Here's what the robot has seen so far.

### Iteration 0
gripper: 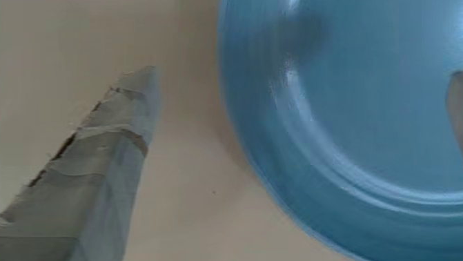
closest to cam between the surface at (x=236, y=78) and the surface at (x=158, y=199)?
The surface at (x=236, y=78) is closer.

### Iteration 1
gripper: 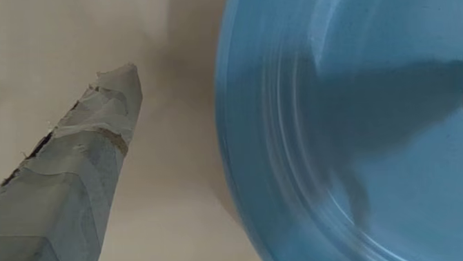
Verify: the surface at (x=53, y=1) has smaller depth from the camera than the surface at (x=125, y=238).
yes

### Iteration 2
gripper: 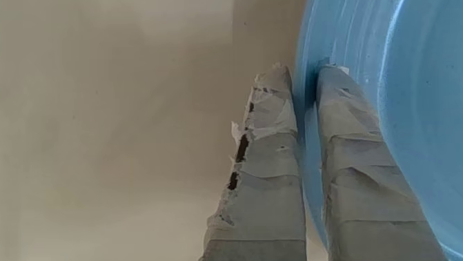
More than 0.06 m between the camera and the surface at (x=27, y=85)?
yes
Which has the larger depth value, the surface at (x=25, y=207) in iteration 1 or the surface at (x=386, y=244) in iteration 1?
Looks like the surface at (x=386, y=244) in iteration 1.
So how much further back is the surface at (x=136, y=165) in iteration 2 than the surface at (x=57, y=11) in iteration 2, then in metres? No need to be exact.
0.02 m behind.
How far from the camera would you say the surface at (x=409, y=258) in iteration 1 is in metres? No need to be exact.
It's 0.15 m away.
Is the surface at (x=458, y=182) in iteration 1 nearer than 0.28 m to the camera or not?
yes
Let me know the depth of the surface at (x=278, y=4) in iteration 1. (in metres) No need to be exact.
The surface at (x=278, y=4) in iteration 1 sits about 0.11 m away.
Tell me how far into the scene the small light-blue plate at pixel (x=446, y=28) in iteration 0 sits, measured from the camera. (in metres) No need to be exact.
The camera is 0.17 m from the small light-blue plate at pixel (x=446, y=28) in iteration 0.
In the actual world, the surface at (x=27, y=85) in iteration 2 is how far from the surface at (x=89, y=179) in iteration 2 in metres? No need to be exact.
It's about 0.04 m.
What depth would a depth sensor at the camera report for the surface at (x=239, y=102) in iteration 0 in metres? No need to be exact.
About 0.17 m.
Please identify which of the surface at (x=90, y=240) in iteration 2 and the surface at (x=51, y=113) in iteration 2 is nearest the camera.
The surface at (x=51, y=113) in iteration 2 is closer.
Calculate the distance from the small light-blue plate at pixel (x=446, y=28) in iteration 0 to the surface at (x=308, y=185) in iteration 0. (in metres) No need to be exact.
About 0.08 m, straight-line.
